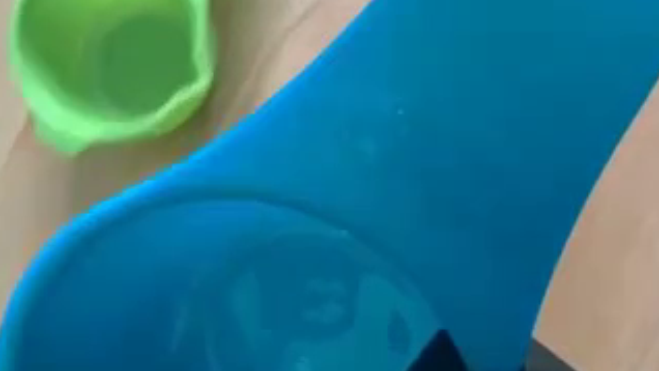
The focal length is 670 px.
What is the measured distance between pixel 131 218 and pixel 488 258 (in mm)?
47

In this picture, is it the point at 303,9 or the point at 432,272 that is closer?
the point at 432,272

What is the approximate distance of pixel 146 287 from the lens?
110 millimetres

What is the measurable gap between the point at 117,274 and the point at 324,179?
3.9 cm

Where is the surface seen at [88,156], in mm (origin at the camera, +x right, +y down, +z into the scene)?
(-91, -10, 275)

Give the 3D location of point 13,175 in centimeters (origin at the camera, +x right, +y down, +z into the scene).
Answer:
(-12.0, -0.3, 27.9)

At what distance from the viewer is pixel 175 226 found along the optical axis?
0.338 feet

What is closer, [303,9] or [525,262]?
[525,262]

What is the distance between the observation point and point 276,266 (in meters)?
0.120

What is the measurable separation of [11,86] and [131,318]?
0.202 meters

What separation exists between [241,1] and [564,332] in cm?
17.6

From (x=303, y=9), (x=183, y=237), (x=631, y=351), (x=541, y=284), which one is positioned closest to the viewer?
(x=541, y=284)

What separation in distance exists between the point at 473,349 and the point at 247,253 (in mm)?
50

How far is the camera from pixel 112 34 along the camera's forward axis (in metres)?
0.267

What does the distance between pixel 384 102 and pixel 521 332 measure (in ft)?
0.108

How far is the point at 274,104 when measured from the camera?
0.086m

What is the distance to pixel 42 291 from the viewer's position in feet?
0.315

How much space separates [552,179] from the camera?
0.260ft

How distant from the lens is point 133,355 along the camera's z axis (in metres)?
0.113

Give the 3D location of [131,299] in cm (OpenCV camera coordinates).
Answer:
(-3.0, 1.8, 10.9)

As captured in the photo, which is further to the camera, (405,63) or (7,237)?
(7,237)

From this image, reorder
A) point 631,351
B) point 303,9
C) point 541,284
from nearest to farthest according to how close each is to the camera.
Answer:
point 541,284 < point 631,351 < point 303,9

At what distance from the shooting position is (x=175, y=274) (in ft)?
0.370
